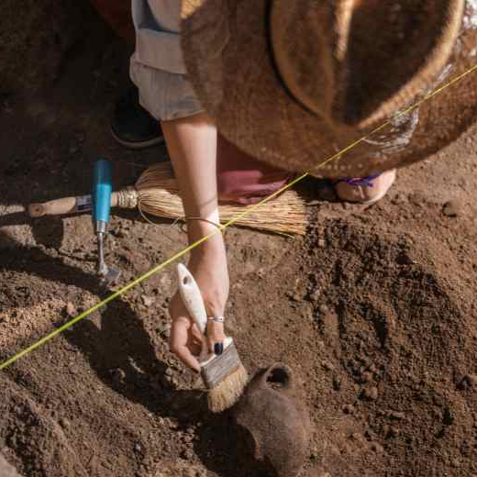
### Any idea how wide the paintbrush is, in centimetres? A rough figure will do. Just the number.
5

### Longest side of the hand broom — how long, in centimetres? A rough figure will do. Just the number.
38

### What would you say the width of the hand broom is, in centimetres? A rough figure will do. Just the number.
8

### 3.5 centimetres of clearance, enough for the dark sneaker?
no

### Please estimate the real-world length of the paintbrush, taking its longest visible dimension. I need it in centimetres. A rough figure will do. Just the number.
18

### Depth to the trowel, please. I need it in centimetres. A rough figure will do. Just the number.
150

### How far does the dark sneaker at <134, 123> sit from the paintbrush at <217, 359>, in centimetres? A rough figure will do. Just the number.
43

